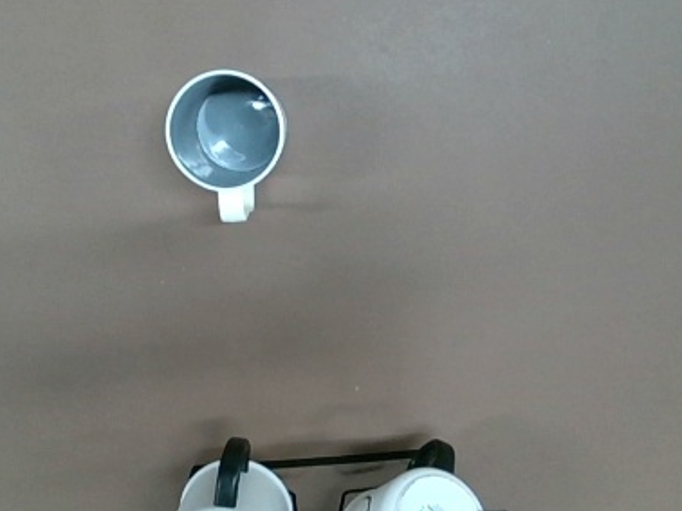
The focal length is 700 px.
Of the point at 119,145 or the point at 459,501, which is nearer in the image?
the point at 459,501

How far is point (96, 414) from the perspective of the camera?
622 millimetres

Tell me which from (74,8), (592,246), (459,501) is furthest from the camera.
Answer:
(592,246)

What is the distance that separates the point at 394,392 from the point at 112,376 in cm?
25.1

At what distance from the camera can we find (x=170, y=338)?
23.94 inches

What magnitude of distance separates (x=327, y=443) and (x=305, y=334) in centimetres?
10.4

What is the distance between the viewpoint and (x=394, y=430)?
24.63 inches

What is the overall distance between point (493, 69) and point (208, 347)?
334mm

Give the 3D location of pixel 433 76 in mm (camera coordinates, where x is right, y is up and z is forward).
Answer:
(74, 143, 566)

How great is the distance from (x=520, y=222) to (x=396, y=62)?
168 mm

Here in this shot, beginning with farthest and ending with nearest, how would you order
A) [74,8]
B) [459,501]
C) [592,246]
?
1. [592,246]
2. [74,8]
3. [459,501]

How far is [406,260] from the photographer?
23.45 inches

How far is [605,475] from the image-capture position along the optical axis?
2.083 feet

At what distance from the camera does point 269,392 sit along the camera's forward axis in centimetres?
61.8

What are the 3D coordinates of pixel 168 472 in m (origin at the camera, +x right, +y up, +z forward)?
(-0.159, -0.200, 0.633)

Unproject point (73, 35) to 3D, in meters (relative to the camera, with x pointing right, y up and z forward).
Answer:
(-0.216, 0.177, 0.558)

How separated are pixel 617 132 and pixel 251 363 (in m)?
0.363

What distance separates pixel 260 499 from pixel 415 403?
0.170 meters

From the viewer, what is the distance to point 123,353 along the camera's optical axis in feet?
2.003

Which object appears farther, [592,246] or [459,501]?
[592,246]

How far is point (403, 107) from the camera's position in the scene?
0.571m

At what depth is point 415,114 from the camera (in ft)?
1.878

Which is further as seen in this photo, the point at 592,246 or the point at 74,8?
the point at 592,246
